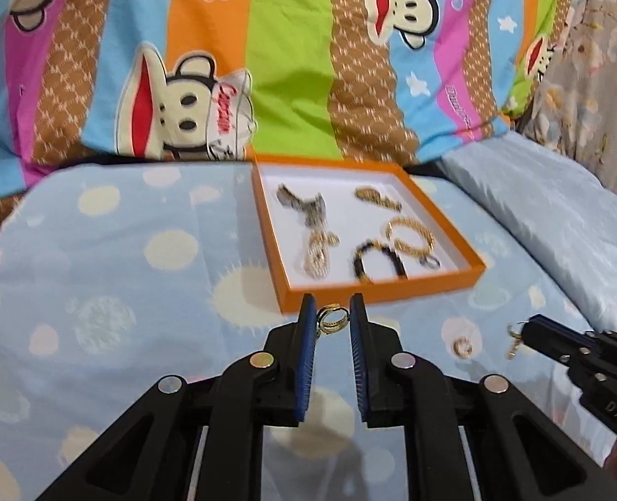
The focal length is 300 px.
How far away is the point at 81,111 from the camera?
0.31 m

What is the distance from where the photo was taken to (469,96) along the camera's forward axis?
1.957 ft

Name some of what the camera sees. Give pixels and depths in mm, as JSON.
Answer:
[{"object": "striped quilt", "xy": [293, 26], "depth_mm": 395}, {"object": "pale blue sheet", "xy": [100, 258], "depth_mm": 216}]

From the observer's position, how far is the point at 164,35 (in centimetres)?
30.9

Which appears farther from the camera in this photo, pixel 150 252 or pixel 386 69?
pixel 386 69

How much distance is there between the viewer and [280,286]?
0.734 ft

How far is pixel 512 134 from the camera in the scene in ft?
2.49

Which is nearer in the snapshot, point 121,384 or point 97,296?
point 121,384

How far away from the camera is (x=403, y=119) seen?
49.1cm

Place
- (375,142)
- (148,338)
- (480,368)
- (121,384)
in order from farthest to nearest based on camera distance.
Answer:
(375,142)
(480,368)
(148,338)
(121,384)

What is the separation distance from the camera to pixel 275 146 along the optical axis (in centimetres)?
44.1

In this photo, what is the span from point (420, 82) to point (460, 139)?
14.5 cm

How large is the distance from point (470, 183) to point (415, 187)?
0.511ft

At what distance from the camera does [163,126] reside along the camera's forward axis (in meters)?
0.36

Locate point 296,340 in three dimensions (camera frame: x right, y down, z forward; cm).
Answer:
(-0.4, 2.7, 8.9)

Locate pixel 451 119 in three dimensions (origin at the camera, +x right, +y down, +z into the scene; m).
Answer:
(0.294, -0.269, 0.539)

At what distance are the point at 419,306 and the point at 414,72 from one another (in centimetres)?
50.6

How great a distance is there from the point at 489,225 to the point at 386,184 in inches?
6.75
